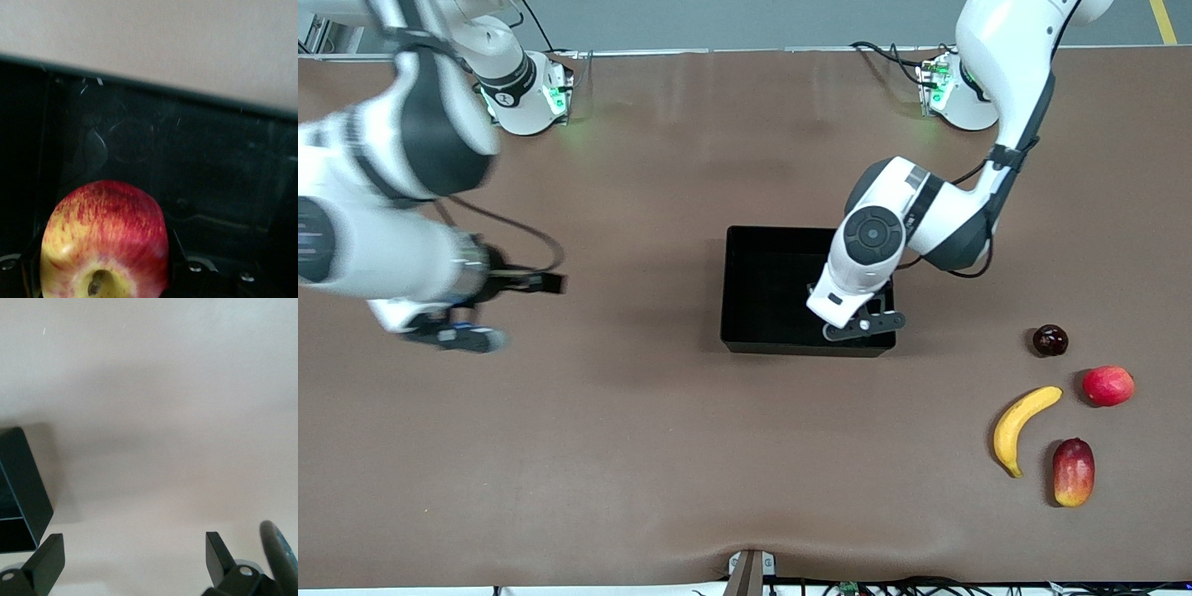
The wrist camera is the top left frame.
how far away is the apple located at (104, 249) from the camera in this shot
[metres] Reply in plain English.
Roughly 0.115 meters.
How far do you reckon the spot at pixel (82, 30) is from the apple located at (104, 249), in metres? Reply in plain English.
approx 0.192 meters
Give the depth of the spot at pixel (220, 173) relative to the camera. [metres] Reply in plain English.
Roughly 0.267 meters from the viewpoint.
